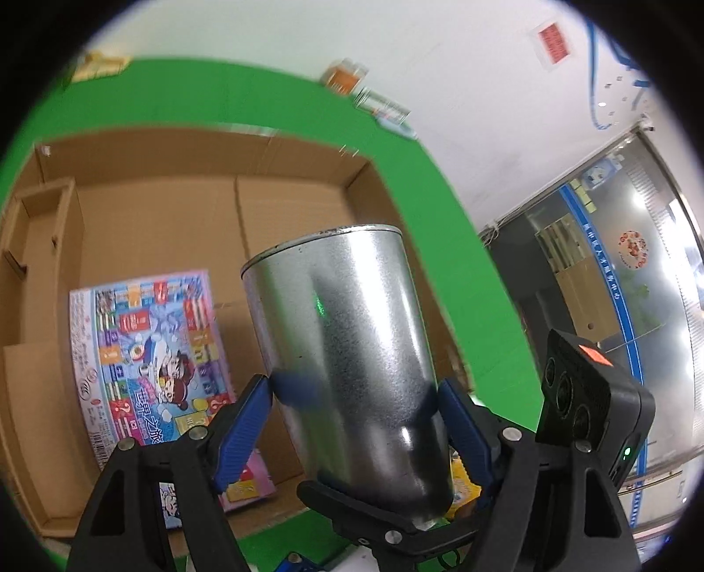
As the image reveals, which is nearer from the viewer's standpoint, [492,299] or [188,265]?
[188,265]

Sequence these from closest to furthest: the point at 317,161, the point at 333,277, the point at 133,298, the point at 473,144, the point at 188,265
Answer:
the point at 333,277
the point at 133,298
the point at 188,265
the point at 317,161
the point at 473,144

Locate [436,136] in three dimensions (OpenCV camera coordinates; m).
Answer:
(0.357, -0.706, 0.960)

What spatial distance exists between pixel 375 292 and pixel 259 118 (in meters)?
0.443

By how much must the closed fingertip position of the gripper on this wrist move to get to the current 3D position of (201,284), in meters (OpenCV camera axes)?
(-0.114, -0.048, 0.051)

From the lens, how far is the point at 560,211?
5.508ft

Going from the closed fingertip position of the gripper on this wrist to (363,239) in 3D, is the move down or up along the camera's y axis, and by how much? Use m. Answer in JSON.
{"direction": "up", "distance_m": 0.059}

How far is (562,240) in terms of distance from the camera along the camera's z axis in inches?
68.08

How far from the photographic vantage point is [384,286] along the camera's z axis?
10.3 cm

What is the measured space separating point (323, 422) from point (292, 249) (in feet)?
0.223

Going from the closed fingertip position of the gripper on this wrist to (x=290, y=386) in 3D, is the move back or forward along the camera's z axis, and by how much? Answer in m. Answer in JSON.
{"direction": "back", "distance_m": 0.027}

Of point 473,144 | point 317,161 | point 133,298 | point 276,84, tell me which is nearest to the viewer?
point 133,298

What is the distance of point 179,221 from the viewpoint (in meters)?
0.218

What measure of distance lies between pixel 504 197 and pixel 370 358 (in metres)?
2.119

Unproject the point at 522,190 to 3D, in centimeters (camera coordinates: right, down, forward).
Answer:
(129.2, -84.9, 164.6)

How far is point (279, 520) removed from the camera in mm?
122

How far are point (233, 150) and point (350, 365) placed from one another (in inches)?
10.68

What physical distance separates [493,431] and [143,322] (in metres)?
0.205

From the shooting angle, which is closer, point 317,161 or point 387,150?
point 317,161

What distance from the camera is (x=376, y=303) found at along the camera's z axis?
0.100 metres

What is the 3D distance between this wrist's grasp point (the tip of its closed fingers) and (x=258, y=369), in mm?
116

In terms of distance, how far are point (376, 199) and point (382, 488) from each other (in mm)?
328

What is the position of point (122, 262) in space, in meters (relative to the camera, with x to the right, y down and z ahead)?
(-0.203, -0.035, 0.171)

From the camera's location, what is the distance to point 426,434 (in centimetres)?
9.8

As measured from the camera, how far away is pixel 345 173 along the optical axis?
343 millimetres

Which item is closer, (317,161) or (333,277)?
(333,277)

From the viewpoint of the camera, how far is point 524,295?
2.111 meters
